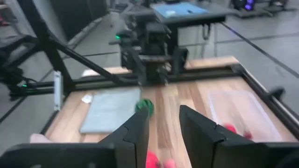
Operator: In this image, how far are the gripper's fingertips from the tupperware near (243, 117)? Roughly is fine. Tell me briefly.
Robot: Distance from the claw tips to the tupperware near (243, 117) is estimated at 45 cm.
